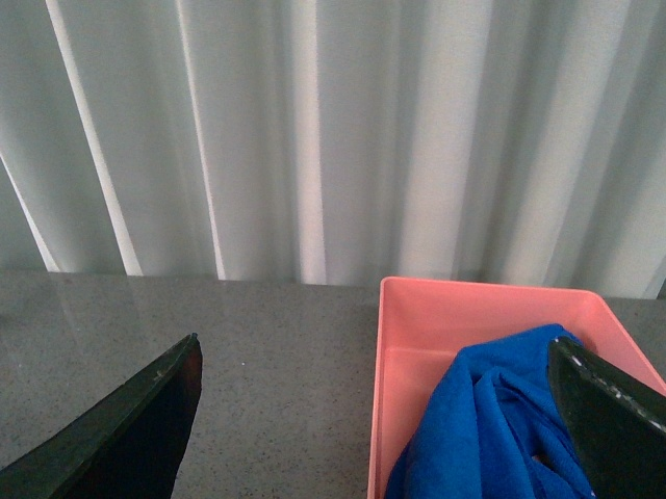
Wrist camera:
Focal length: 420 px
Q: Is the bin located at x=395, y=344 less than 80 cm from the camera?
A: Yes.
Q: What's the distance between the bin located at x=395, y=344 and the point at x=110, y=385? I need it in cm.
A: It's about 34.7 cm.
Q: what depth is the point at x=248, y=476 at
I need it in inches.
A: The depth is 15.1 in.
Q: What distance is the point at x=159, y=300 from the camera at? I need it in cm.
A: The camera is 63.2 cm from the point at x=159, y=300.
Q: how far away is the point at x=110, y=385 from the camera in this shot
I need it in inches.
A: I'd estimate 19.1 in.
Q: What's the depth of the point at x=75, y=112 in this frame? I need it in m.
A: About 0.570 m from the camera.
